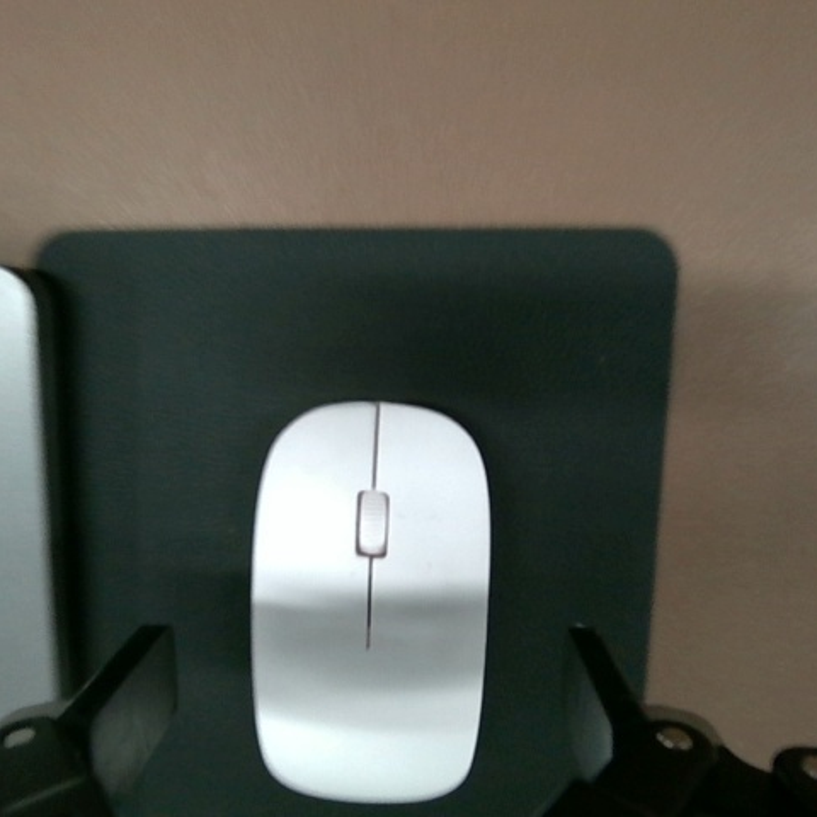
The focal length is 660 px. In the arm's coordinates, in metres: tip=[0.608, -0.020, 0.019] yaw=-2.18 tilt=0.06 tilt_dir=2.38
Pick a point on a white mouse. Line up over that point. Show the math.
White mouse: at (371, 579)
Going straight down, the gripper lands at: (370, 656)
Gap right in the picture ≈ 0.001 m
Gap up in the picture ≈ 0.021 m
Picture right, in the arm's axes = (cos(yaw), sin(yaw)) = (cos(-2.18), sin(-2.18)) = (-0.572, -0.820)
Picture up, in the arm's axes = (-sin(yaw), cos(yaw)) = (0.820, -0.572)
Move = gap right × picture right + gap up × picture up = 0.001 × (-0.572, -0.820) + 0.021 × (0.820, -0.572) = (0.017, -0.013) m
Goal = tip + move = (0.608, -0.020) + (0.017, -0.013) = (0.625, -0.033) m
Distance to move = √(0.017² + (-0.013)²) = 0.021 m
Already lined up (within 0.02 m)? 0.021 ≥ 0.02, so no
